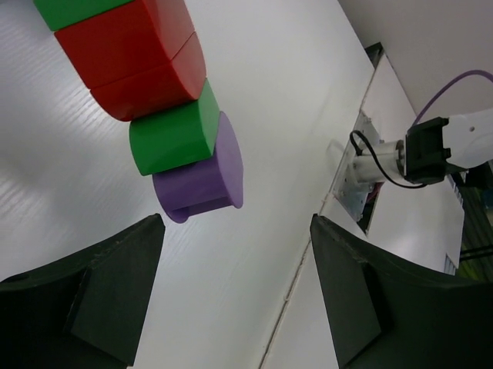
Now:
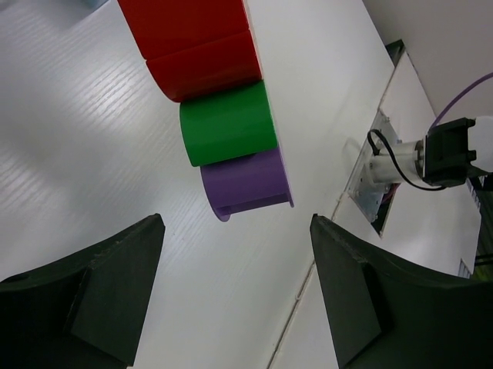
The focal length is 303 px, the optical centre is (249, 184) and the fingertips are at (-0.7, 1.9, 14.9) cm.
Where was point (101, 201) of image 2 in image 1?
[84, 210]
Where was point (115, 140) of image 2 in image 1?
[97, 148]
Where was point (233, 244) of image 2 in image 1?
[218, 248]
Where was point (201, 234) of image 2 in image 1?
[187, 239]
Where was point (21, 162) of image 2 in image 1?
[1, 175]
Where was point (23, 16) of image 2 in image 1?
out of view
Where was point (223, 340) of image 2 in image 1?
[213, 344]
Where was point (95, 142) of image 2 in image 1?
[77, 151]
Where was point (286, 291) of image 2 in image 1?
[274, 293]
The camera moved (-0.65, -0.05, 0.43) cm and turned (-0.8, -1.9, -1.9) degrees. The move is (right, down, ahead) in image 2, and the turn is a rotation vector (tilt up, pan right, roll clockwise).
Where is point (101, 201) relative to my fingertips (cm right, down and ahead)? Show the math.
Match in image 1: (84, 210)
Lens distortion: small
Without the rotation = (84, 210) rotated by (0.8, 1.9, 1.9) degrees = (96, 200)
Parallax in x = 96 - 101 = -5 px, too small to triangulate
Estimated depth ~ 25.2 cm
Right of the camera = (x - centre x) * depth / focal length = (101 - 249) * 25.2 / 303 = -12.3 cm
Down from the camera = (y - centre y) * depth / focal length = (201 - 184) * 25.2 / 303 = 1.4 cm
Offset = (right, down, depth) - fingertips = (-12.3, 1.4, 25.2) - (-0.7, 1.9, 14.9) = (-11.6, -0.5, 10.3) cm
Between the fingers? no
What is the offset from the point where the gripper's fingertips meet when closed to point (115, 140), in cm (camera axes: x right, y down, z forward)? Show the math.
Match in image 1: (97, 148)
Lens distortion: small
Without the rotation = (97, 148) rotated by (0.8, 1.9, 1.9) degrees = (110, 140)
Parallax in x = 110 - 115 = -5 px, too small to triangulate
Estimated depth ~ 26.3 cm
Right of the camera = (x - centre x) * depth / focal length = (115 - 249) * 26.3 / 303 = -11.6 cm
Down from the camera = (y - centre y) * depth / focal length = (140 - 184) * 26.3 / 303 = -3.8 cm
Offset = (right, down, depth) - fingertips = (-11.6, -3.8, 26.3) - (-0.7, 1.9, 14.9) = (-10.9, -5.7, 11.4) cm
Between the fingers? no
